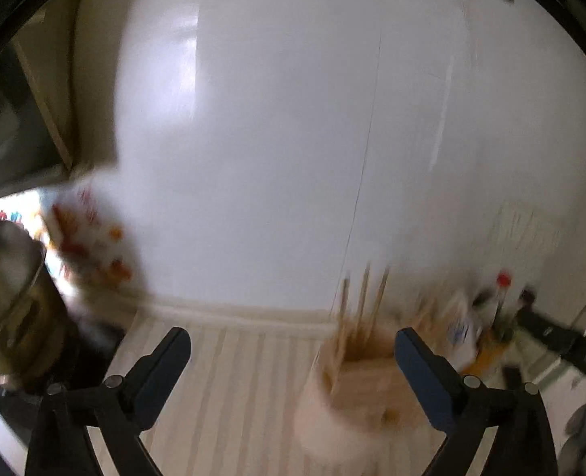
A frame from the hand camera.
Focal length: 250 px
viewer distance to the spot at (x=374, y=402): 7.1 inches
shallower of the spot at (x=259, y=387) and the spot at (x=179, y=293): the spot at (x=259, y=387)
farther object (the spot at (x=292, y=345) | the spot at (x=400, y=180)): the spot at (x=292, y=345)
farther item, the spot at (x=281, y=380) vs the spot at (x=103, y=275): the spot at (x=103, y=275)
